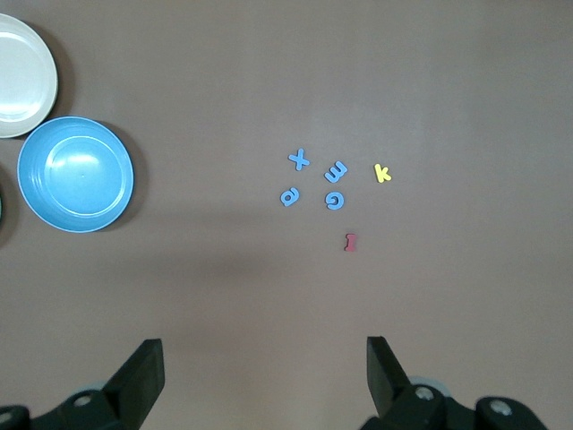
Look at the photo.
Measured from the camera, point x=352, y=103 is 60 centimetres away.
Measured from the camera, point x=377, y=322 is 65 centimetres away.
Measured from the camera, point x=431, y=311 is 65 centimetres away.
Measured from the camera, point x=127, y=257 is 63 centimetres away.
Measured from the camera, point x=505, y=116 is 61 centimetres away.
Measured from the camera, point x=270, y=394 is 67 centimetres away.
